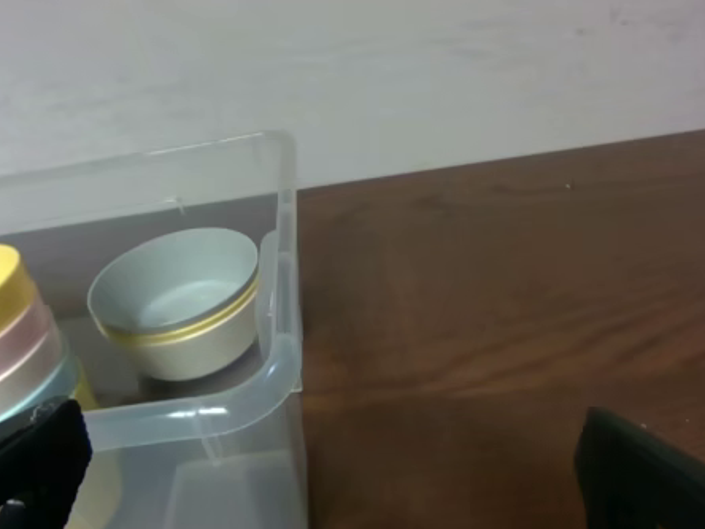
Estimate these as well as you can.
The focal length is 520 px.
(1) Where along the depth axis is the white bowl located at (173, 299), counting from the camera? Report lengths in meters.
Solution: 0.40
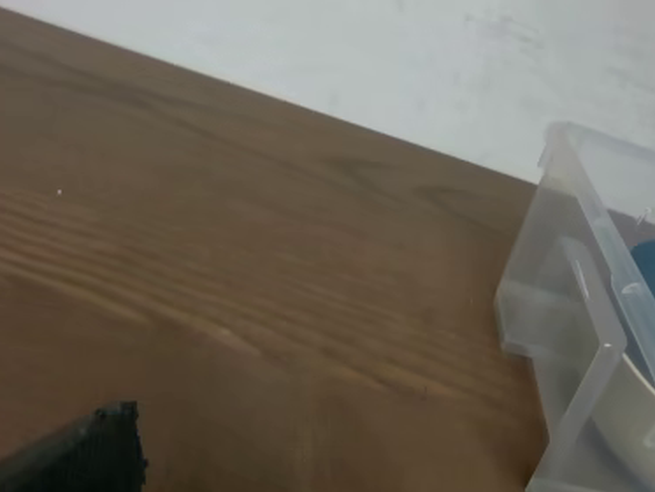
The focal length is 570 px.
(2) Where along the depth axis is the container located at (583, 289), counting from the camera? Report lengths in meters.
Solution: 0.26
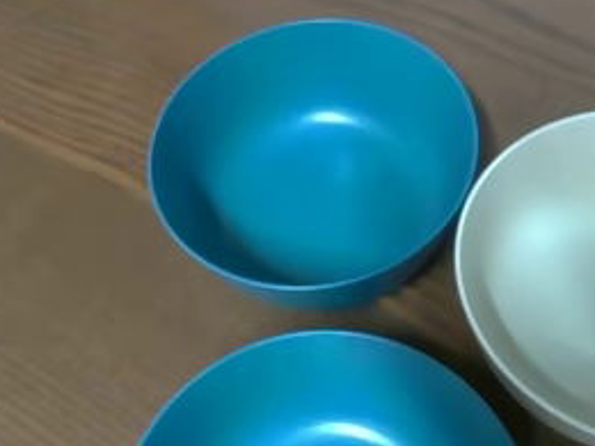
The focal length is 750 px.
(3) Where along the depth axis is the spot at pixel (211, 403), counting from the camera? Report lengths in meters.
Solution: 0.33
